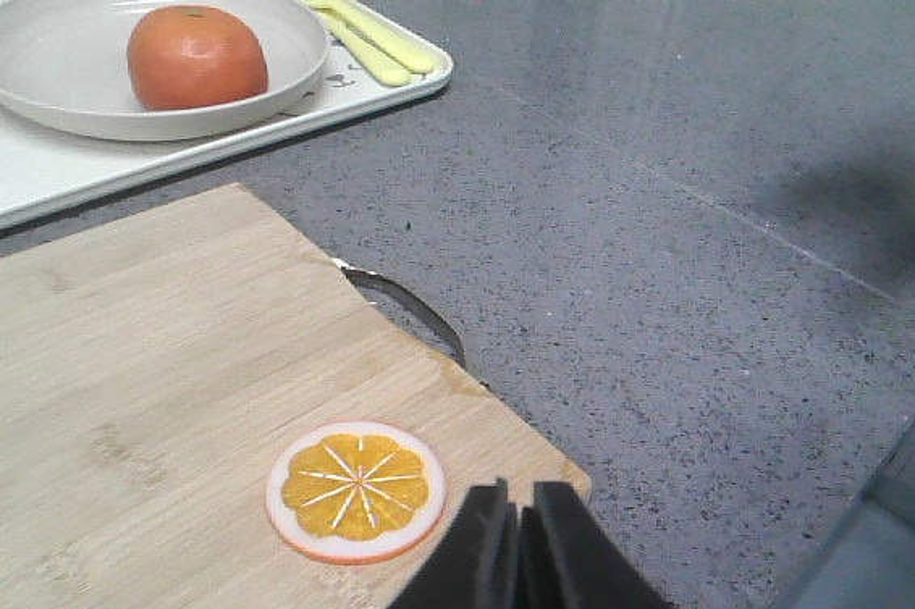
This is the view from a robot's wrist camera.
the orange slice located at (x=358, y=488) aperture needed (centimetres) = 5.8
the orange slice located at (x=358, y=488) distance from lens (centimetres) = 26.6
